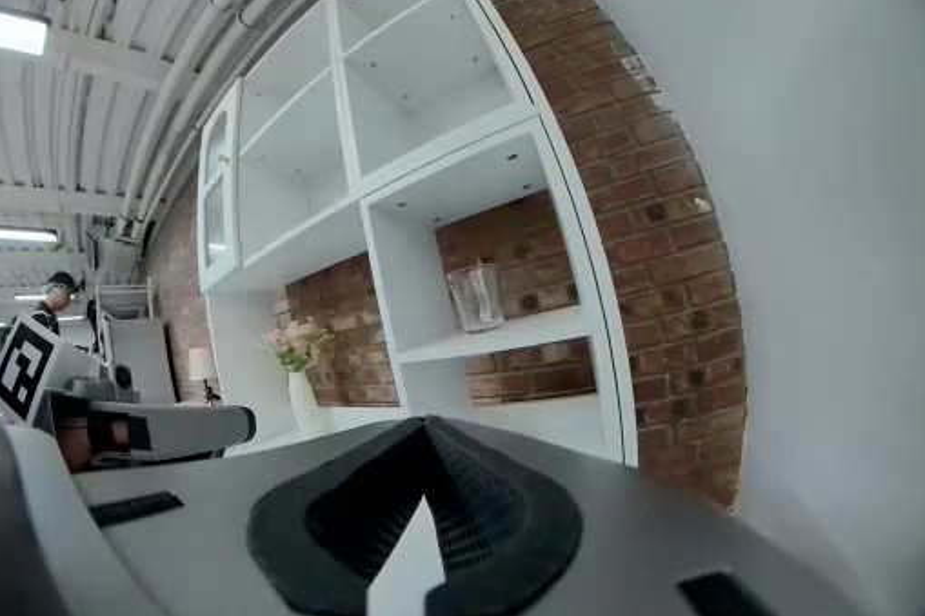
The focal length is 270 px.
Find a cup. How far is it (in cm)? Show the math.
Position in the image: (477, 298)
Edges: (453, 304), (498, 293)
Size in the image = sqrt((498 - 453)**2 + (304 - 293)**2) = 46 px
Physical size ~ 7.1 cm
Depth = focal length * physical size / size in the image = 270 * 7.1 / 46 = 41.7 cm
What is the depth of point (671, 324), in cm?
44.7
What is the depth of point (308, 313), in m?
0.96
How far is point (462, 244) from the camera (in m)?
0.67
